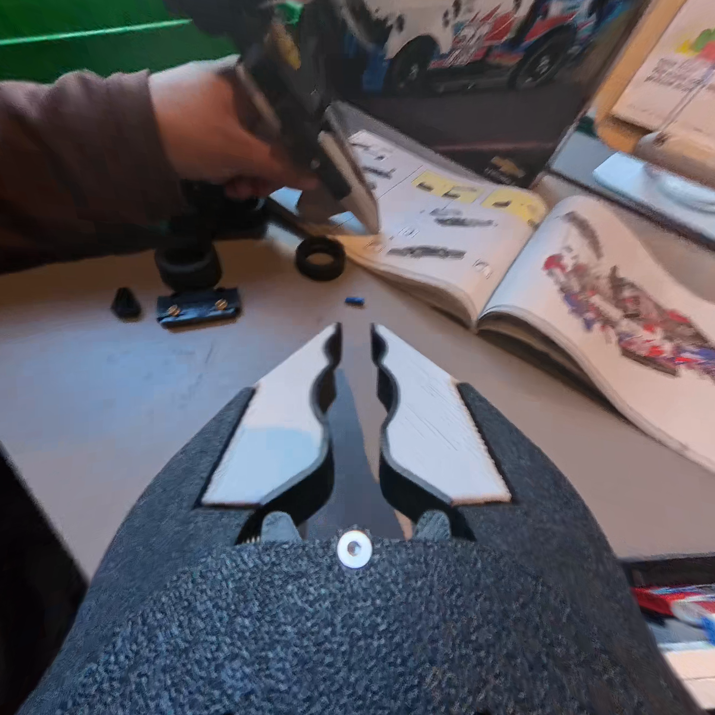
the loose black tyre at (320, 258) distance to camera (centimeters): 27.2
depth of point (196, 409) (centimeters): 19.1
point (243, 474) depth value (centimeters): 6.8
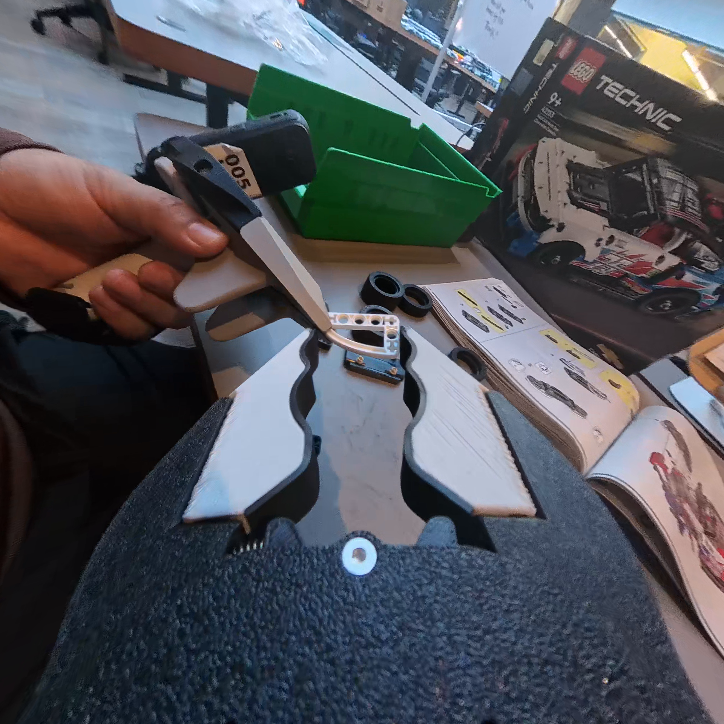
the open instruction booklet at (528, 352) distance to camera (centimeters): 35.4
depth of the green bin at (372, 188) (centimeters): 33.6
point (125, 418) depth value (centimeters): 26.4
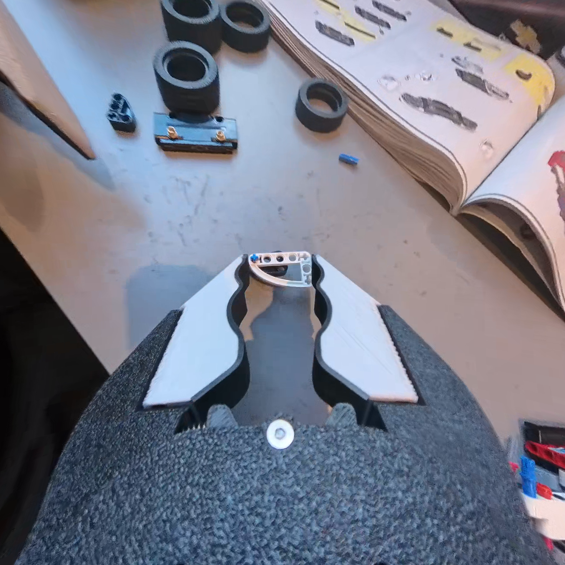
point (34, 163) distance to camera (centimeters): 15.0
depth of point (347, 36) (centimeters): 21.5
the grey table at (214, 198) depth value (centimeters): 16.8
